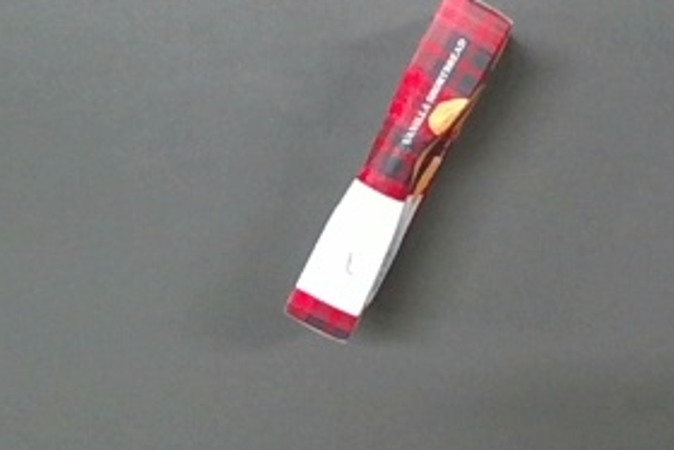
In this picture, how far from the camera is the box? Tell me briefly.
In this image, the depth of the box is roughly 20.7 in.
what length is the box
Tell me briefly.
Measured end to end, the box is approximately 8.2 in.
